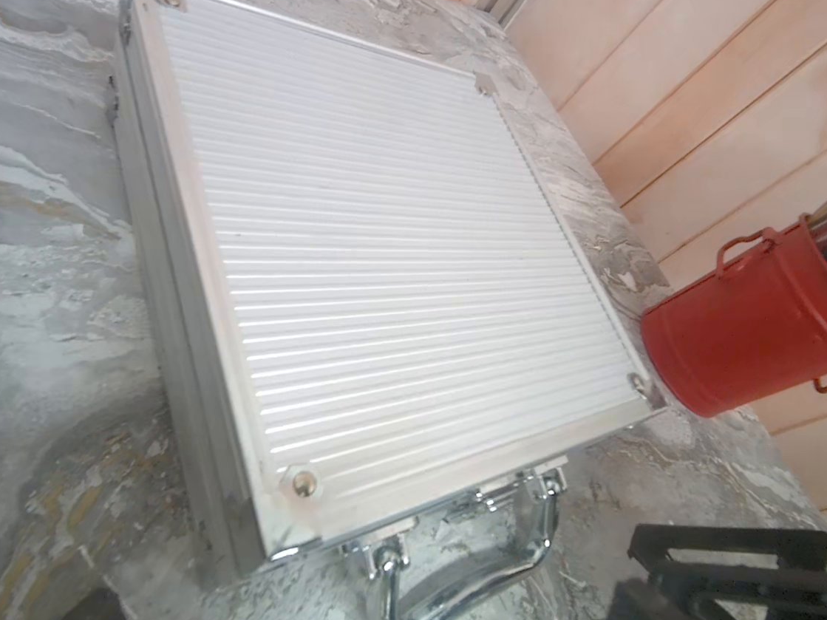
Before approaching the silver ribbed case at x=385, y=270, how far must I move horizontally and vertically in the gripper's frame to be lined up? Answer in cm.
0.6 to the right and 2.3 up

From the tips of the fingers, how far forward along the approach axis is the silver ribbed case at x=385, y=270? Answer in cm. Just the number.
10.7

